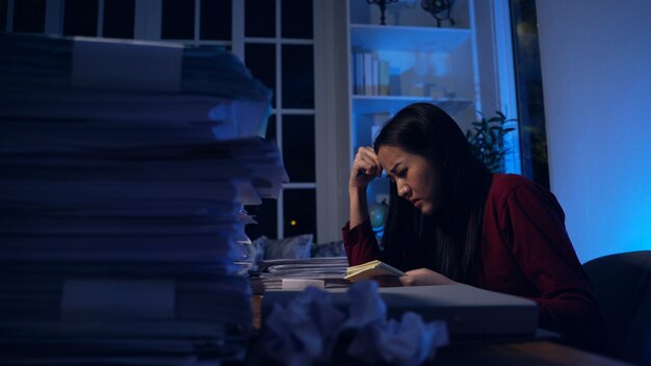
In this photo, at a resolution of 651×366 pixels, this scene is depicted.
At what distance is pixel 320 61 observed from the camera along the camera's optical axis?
3.86m

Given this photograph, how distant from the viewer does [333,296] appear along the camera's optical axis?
16.9 inches

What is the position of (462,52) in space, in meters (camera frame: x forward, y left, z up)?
(3.71, -1.07, 1.02)

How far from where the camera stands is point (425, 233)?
1.36 metres

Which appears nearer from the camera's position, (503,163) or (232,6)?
(503,163)

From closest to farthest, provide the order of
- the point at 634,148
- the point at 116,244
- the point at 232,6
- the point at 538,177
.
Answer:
the point at 116,244 → the point at 634,148 → the point at 538,177 → the point at 232,6

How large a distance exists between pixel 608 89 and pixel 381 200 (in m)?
1.66

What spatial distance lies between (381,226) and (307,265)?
2.35m

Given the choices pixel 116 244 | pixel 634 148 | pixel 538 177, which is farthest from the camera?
pixel 538 177

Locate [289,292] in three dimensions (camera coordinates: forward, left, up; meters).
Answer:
(0.52, 0.04, -0.12)

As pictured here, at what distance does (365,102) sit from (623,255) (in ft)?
8.39

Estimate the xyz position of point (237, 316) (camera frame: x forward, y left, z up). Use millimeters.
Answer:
(357, 66, -101)

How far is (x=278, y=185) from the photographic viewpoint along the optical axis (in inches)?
18.3

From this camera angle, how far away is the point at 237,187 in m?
0.37

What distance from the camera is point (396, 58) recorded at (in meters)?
3.81

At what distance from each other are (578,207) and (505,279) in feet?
6.93

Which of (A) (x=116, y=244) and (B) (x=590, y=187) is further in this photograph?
(B) (x=590, y=187)

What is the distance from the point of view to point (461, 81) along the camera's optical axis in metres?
3.71

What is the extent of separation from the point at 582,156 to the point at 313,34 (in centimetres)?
224

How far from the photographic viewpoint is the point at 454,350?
382mm

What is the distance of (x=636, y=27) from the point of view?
2.40m

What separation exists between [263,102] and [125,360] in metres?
0.22
